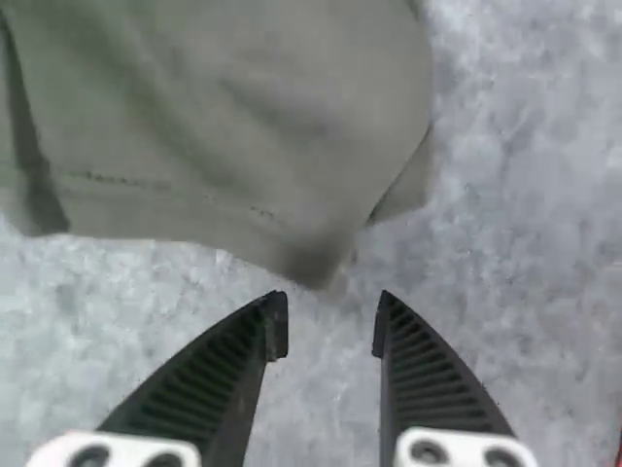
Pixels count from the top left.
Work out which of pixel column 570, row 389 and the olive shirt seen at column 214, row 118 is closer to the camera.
The olive shirt seen at column 214, row 118

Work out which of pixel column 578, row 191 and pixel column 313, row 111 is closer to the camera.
Pixel column 313, row 111

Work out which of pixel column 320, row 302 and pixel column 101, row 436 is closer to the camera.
Pixel column 101, row 436

